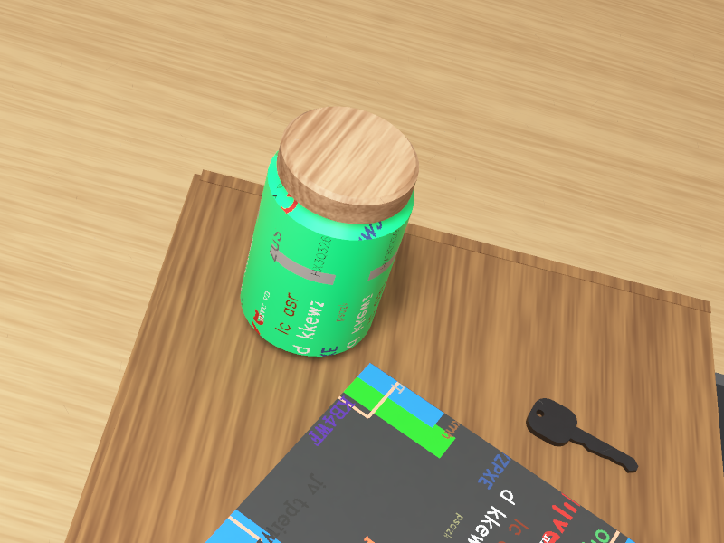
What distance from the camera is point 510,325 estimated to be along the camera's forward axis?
596 millimetres

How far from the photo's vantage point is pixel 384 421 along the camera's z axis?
1.703ft

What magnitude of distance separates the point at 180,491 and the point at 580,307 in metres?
0.23

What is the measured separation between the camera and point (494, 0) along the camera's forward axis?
1349mm

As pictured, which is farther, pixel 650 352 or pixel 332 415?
pixel 650 352

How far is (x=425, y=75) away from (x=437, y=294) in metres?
0.67

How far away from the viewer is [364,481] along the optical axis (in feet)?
1.63

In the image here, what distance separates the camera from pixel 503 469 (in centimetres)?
51.6

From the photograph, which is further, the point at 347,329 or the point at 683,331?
the point at 683,331

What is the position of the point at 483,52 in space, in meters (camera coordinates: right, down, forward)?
(0.130, -0.233, 1.278)

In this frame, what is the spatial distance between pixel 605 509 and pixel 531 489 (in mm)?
45

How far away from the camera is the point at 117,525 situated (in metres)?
0.48

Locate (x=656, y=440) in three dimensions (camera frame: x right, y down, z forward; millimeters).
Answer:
(139, 80, 568)

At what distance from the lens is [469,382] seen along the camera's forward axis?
56.6 centimetres

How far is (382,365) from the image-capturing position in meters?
0.56

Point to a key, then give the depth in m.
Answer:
(566, 431), 0.555 m

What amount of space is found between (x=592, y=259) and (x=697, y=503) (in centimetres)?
57.0

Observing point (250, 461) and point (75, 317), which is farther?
point (75, 317)
